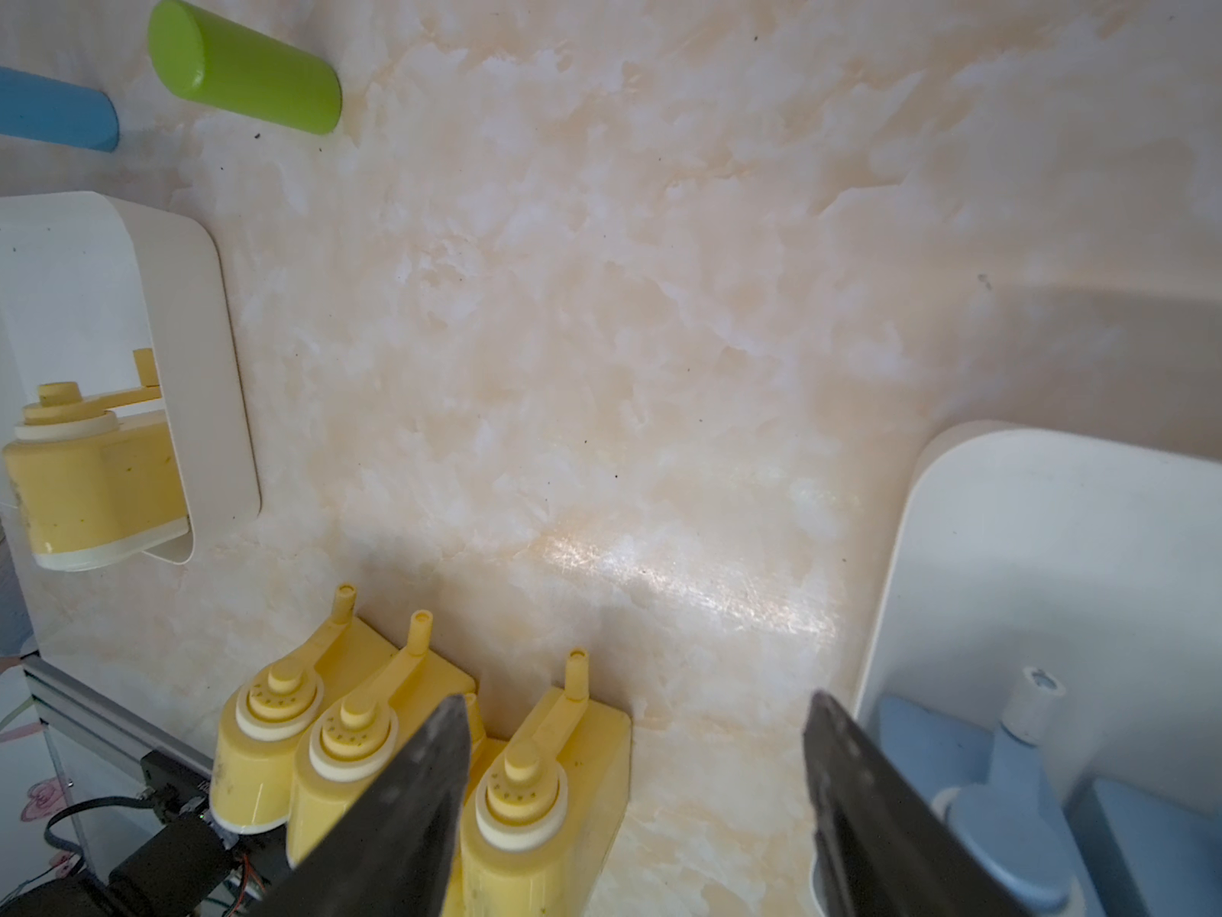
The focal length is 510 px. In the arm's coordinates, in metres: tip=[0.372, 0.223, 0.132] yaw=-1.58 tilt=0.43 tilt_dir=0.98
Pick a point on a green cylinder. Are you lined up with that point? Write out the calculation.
Green cylinder: at (227, 68)
Going straight down, the gripper lands at: (747, 508)
Offset right in the image ≈ -0.189 m
Offset up in the image ≈ 0.151 m
Image right, in the arm's axes = (cos(yaw), sin(yaw)) = (cos(-1.58), sin(-1.58)) = (-0.009, -1.000)
Image up, in the arm's axes = (-sin(yaw), cos(yaw)) = (1.000, -0.009)
Move = offset right · image right + offset up · image up = -0.189 · (-0.009, -1.000) + 0.151 · (1.000, -0.009) = (0.153, 0.188) m
Target = tip + move = (0.372, 0.223) + (0.153, 0.188) = (0.525, 0.411) m
Length of the move = √(0.153² + 0.188²) = 0.242 m
Lined up (within 0.02 m)? 0.242 ≥ 0.02, so no
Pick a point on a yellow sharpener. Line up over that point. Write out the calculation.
Yellow sharpener: at (279, 701)
Going straight down, the gripper lands at: (747, 508)
Offset right in the image ≈ -0.199 m
Offset up in the image ≈ -0.095 m
Image right, in the arm's axes = (cos(yaw), sin(yaw)) = (cos(-1.58), sin(-1.58)) = (-0.009, -1.000)
Image up, in the arm's axes = (-sin(yaw), cos(yaw)) = (1.000, -0.009)
Move = offset right · image right + offset up · image up = -0.199 · (-0.009, -1.000) + (-0.095) · (1.000, -0.009) = (-0.093, 0.200) m
Target = tip + move = (0.372, 0.223) + (-0.093, 0.200) = (0.279, 0.423) m
Length of the move = √((-0.093)² + 0.200²) = 0.221 m
Lined up before the move (within 0.02 m)? 0.221 ≥ 0.02, so no
